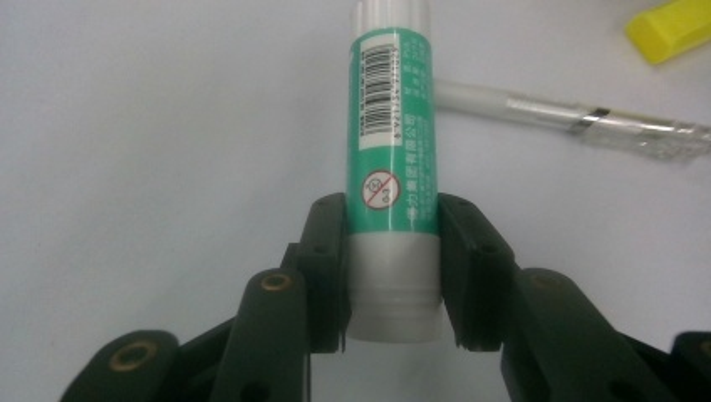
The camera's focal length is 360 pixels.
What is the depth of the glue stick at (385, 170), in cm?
8.6
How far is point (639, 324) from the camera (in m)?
0.134
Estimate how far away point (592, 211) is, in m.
0.146
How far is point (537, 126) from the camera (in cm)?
15.6
